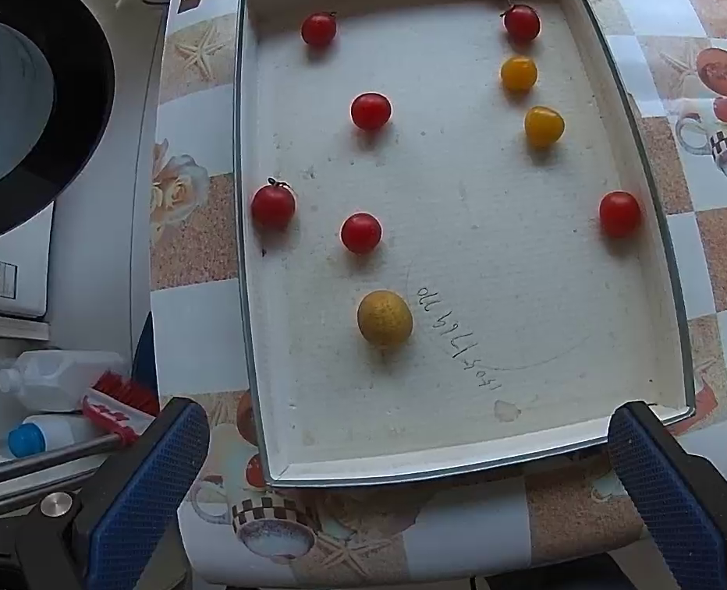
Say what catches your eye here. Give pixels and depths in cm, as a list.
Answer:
- shallow white tray (570,277): 23.4 cm

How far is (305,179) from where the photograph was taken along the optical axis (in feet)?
0.856

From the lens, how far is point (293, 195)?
0.825ft

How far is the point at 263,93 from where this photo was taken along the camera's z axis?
27.4 centimetres

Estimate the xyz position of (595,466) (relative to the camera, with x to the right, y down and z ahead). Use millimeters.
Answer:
(119, 92, 220)

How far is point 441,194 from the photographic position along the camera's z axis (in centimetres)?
24.8

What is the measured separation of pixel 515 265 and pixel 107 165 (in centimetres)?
97.0

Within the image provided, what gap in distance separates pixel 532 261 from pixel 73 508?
0.226 m

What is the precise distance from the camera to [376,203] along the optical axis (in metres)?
0.252

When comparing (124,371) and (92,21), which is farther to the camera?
(124,371)

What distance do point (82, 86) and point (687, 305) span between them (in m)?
0.691

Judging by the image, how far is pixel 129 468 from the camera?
0.268 ft

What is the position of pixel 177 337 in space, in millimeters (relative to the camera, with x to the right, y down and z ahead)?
(-108, 25, 265)

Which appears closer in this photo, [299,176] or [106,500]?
[106,500]

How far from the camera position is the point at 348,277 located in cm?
25.0

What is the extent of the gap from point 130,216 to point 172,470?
92.9cm

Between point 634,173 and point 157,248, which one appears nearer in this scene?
point 634,173

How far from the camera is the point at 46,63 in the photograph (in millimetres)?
460
